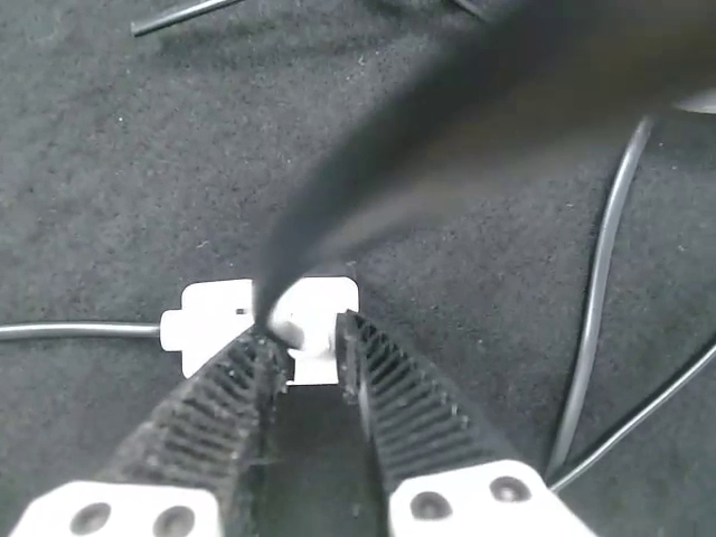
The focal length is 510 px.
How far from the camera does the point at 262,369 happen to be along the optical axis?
108 millimetres

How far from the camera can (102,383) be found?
0.156m

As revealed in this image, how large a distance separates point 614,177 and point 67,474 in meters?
0.192

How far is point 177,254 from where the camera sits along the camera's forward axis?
15.6 cm

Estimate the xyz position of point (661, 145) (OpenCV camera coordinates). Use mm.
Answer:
(97, -36, 160)

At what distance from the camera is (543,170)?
15.9 centimetres

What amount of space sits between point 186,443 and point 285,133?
100 mm

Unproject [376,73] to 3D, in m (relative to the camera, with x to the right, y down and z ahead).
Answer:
(0.008, -0.058, 0.157)

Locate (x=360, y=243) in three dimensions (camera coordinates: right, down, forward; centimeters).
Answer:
(0.3, -0.5, 15.7)

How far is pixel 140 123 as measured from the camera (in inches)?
6.11

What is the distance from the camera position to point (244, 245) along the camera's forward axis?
157mm

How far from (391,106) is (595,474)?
132mm

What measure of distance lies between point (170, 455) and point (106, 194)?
10.0 centimetres

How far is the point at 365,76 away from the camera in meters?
0.157

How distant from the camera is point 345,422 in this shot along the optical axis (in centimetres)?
15.8

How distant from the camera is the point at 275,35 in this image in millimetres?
156

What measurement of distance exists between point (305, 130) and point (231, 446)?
0.330 feet

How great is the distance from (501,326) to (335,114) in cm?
8.4
